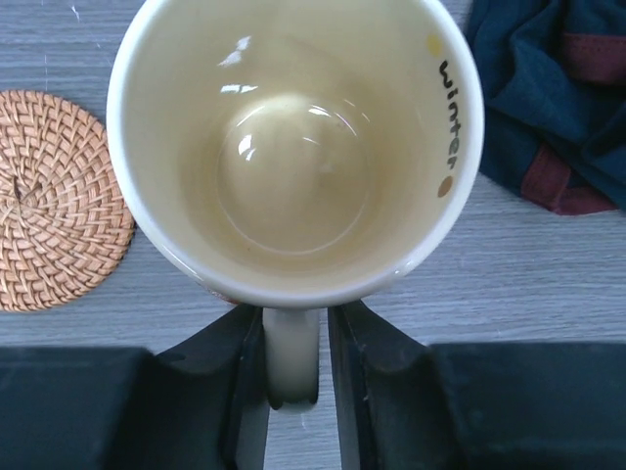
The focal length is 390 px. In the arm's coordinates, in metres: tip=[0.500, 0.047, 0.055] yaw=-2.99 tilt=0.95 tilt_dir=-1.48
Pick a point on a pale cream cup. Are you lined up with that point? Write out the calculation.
Pale cream cup: at (296, 139)
Going straight down, the gripper lands at: (302, 285)
Error right in the picture ≈ -0.003 m
Error up in the picture ≈ 0.053 m
Picture right, in the arm's axes = (cos(yaw), sin(yaw)) = (cos(-2.99), sin(-2.99)) = (-0.989, -0.151)
Picture up, in the arm's axes = (-sin(yaw), cos(yaw)) = (0.151, -0.989)
Move = error right × picture right + error up × picture up = -0.003 × (-0.989, -0.151) + 0.053 × (0.151, -0.989) = (0.011, -0.052) m
Goal = tip + move = (0.500, 0.047) + (0.011, -0.052) = (0.511, -0.005) m
Distance to move = √(0.011² + (-0.052)²) = 0.053 m
Lined up (within 0.02 m)? 0.053 ≥ 0.02, so no
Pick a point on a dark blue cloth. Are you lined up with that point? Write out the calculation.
Dark blue cloth: at (538, 105)
Going straight down, the gripper lands at: (302, 285)
Error right in the picture ≈ 0.093 m
Error up in the picture ≈ 0.071 m
Picture right, in the arm's axes = (cos(yaw), sin(yaw)) = (cos(-2.99), sin(-2.99)) = (-0.989, -0.151)
Picture up, in the arm's axes = (-sin(yaw), cos(yaw)) = (0.151, -0.989)
Move = error right × picture right + error up × picture up = 0.093 × (-0.989, -0.151) + 0.071 × (0.151, -0.989) = (-0.081, -0.084) m
Goal = tip + move = (0.500, 0.047) + (-0.081, -0.084) = (0.419, -0.037) m
Distance to move = √((-0.081)² + (-0.084)²) = 0.117 m
Lined up (within 0.02 m)? 0.117 ≥ 0.02, so no
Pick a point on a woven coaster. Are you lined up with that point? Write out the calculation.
Woven coaster: at (66, 219)
Going straight down, the gripper lands at: (302, 285)
Error right in the picture ≈ -0.106 m
Error up in the picture ≈ 0.028 m
Picture right, in the arm's axes = (cos(yaw), sin(yaw)) = (cos(-2.99), sin(-2.99)) = (-0.989, -0.151)
Picture up, in the arm's axes = (-sin(yaw), cos(yaw)) = (0.151, -0.989)
Move = error right × picture right + error up × picture up = -0.106 × (-0.989, -0.151) + 0.028 × (0.151, -0.989) = (0.109, -0.012) m
Goal = tip + move = (0.500, 0.047) + (0.109, -0.012) = (0.609, 0.035) m
Distance to move = √(0.109² + (-0.012)²) = 0.110 m
Lined up (within 0.02 m)? 0.110 ≥ 0.02, so no
